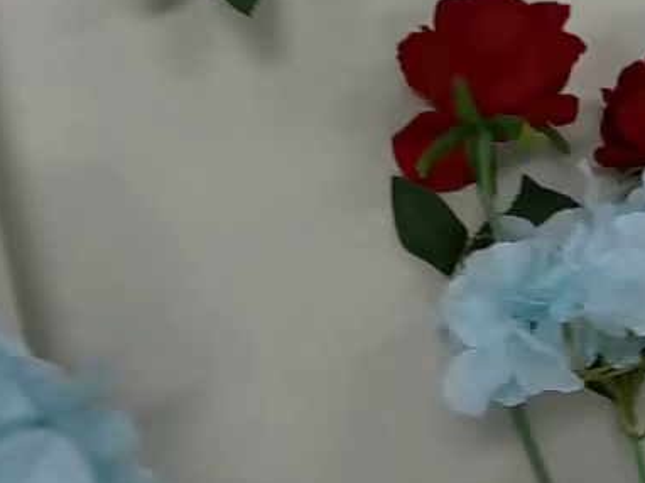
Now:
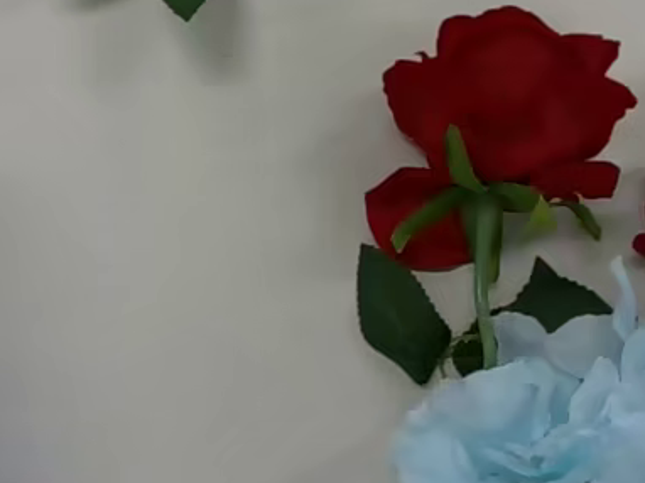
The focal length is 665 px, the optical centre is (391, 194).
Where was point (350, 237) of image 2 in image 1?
[378, 174]
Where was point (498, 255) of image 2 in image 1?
[495, 175]
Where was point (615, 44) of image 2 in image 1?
[567, 7]
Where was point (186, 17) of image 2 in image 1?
[247, 14]
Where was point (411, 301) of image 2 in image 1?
[435, 212]
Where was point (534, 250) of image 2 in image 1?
[520, 170]
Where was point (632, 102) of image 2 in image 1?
[583, 48]
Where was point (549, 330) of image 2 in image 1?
[537, 224]
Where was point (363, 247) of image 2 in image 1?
[393, 178]
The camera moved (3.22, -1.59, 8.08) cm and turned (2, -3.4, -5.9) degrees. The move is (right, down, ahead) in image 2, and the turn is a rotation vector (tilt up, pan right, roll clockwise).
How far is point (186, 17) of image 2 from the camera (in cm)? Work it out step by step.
Match in image 1: (247, 14)
Lens distortion: small
With the camera's turn undone = (247, 14) rotated by (-2, 3.4, 5.9) degrees = (306, 29)
Disparity in x = 306 - 186 = 120 px
Pixels from centre = 306 - 391 = -85 px
Depth = (focal length * move right - pixels from centre * move ahead) / disparity = (665 * 3.22 - (-85) * 8.08) / 120 = (2141.3 - (-686.8)) / 120 = 2828.1 / 120 = 23.6 cm
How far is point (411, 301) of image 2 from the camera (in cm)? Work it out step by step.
Match in image 1: (435, 212)
Lens distortion: small
With the camera's turn undone = (435, 212) rotated by (-2, 3.4, 5.9) degrees = (472, 242)
Disparity in x = 472 - 411 = 61 px
Pixels from centre = 472 - 391 = 81 px
Depth = (focal length * move right - pixels from centre * move ahead) / disparity = (665 * 3.22 - 81 * 8.08) / 61 = (2141.3 - 654.48) / 61 = 1486.82 / 61 = 24.4 cm
